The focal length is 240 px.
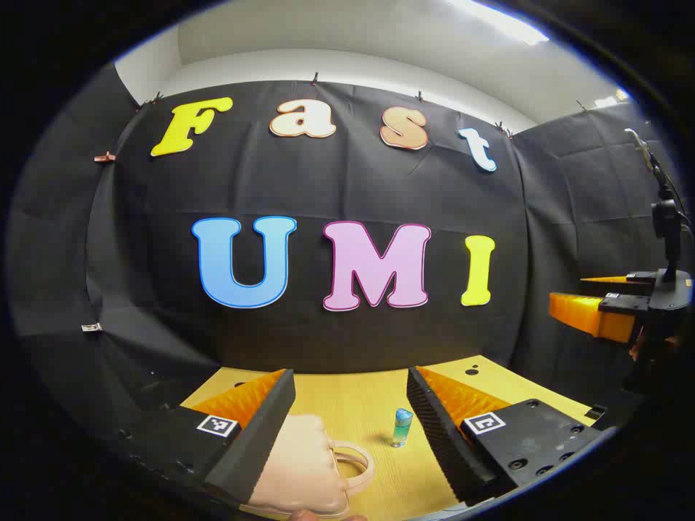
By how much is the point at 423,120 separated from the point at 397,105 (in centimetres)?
13.8

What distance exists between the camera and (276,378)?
12.4 cm

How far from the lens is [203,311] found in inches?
26.48

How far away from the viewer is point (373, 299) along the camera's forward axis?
757 mm

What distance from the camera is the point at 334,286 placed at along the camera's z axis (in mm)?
741

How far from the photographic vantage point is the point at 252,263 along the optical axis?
2.263 feet

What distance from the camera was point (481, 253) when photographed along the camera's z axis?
2.694 feet

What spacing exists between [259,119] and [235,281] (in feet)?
2.196

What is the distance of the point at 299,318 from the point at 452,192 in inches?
30.25

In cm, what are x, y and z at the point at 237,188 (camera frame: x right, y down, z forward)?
(-35.4, -26.4, 66.7)

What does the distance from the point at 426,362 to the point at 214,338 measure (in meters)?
0.817

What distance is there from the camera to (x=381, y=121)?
0.782 metres

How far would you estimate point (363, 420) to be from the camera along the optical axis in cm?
50.7

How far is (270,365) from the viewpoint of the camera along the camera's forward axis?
29.56 inches

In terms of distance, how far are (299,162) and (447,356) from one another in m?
1.008

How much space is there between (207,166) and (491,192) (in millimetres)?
1126

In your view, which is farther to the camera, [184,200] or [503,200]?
[503,200]

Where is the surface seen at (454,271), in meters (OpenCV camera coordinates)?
(0.393, 0.046, 0.805)

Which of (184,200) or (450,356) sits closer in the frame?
(184,200)

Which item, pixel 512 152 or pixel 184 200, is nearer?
pixel 184 200

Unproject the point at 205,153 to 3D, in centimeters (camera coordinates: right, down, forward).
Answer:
(-50.1, -43.2, 63.2)
